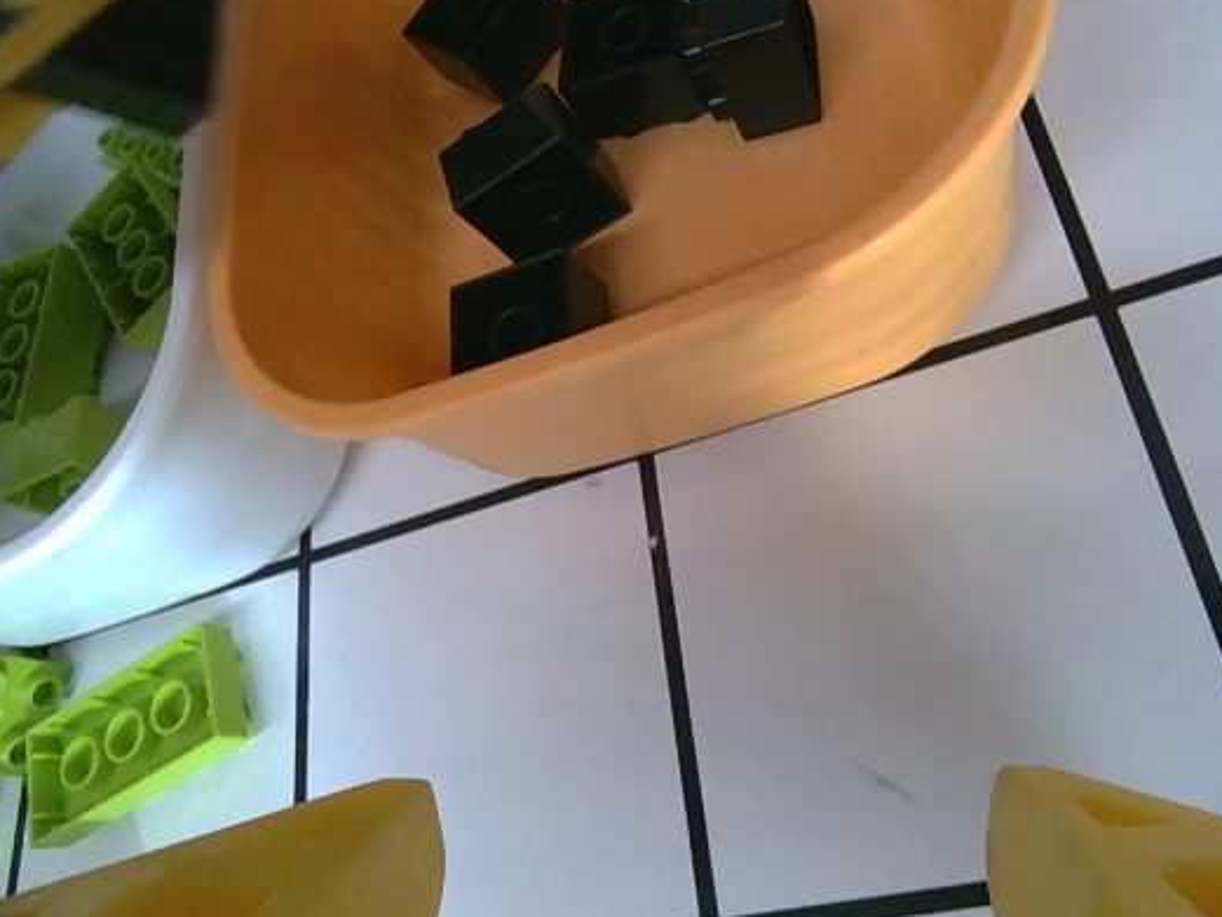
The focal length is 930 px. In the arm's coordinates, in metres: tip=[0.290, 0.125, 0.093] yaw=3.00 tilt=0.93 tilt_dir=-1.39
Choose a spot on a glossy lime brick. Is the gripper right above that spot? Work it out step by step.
Glossy lime brick: pixel (57, 451)
Spot straight below the gripper: (896, 843)
Error right in the image ≈ -0.202 m
Error up in the image ≈ 0.099 m
Image right, in the arm's axes = (cos(yaw), sin(yaw)) = (cos(3.00), sin(3.00)) = (-0.990, 0.141)
Image up, in the arm's axes = (-sin(yaw), cos(yaw)) = (-0.141, -0.990)
Move = error right · image right + error up · image up = -0.202 · (-0.990, 0.141) + 0.099 · (-0.141, -0.990) = (0.186, -0.126) m
Goal = tip + move = (0.290, 0.125) + (0.186, -0.126) = (0.476, -0.001) m
Distance to move = √(0.186² + (-0.126)²) = 0.225 m
Lined up (within 0.02 m)? 0.225 ≥ 0.02, so no
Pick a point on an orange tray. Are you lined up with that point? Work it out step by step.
Orange tray: pixel (786, 268)
Spot straight below the gripper: (896, 843)
Error right in the image ≈ 0.006 m (as if seen from straight overhead; perspective puts the point's pixel left of the landing spot)
Error up in the image ≈ 0.076 m
Image right, in the arm's axes = (cos(yaw), sin(yaw)) = (cos(3.00), sin(3.00)) = (-0.990, 0.141)
Image up, in the arm's axes = (-sin(yaw), cos(yaw)) = (-0.141, -0.990)
Move = error right · image right + error up · image up = 0.006 · (-0.990, 0.141) + 0.076 · (-0.141, -0.990) = (-0.017, -0.074) m
Goal = tip + move = (0.290, 0.125) + (-0.017, -0.074) = (0.273, 0.051) m
Distance to move = √((-0.017)² + (-0.074)²) = 0.076 m
Lined up (within 0.02 m)? 0.076 ≥ 0.02, so no
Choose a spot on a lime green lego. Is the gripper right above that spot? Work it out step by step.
Lime green lego: pixel (165, 718)
Spot straight below the gripper: (896, 843)
Error right in the image ≈ -0.177 m
Error up in the image ≈ 0.032 m
Image right, in the arm's axes = (cos(yaw), sin(yaw)) = (cos(3.00), sin(3.00)) = (-0.990, 0.141)
Image up, in the arm's axes = (-sin(yaw), cos(yaw)) = (-0.141, -0.990)
Move = error right · image right + error up · image up = -0.177 · (-0.990, 0.141) + 0.032 · (-0.141, -0.990) = (0.171, -0.057) m
Goal = tip + move = (0.290, 0.125) + (0.171, -0.057) = (0.461, 0.068) m
Distance to move = √(0.171² + (-0.057)²) = 0.180 m
Lined up (within 0.02 m)? 0.180 ≥ 0.02, so no
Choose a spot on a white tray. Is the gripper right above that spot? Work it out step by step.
White tray: pixel (207, 486)
Spot straight below the gripper: (896, 843)
Error right in the image ≈ -0.134 m
Error up in the image ≈ 0.075 m
Image right, in the arm's axes = (cos(yaw), sin(yaw)) = (cos(3.00), sin(3.00)) = (-0.990, 0.141)
Image up, in the arm's axes = (-sin(yaw), cos(yaw)) = (-0.141, -0.990)
Move = error right · image right + error up · image up = -0.134 · (-0.990, 0.141) + 0.075 · (-0.141, -0.990) = (0.122, -0.093) m
Goal = tip + move = (0.290, 0.125) + (0.122, -0.093) = (0.412, 0.032) m
Distance to move = √(0.122² + (-0.093)²) = 0.153 m
Lined up (within 0.02 m)? 0.153 ≥ 0.02, so no
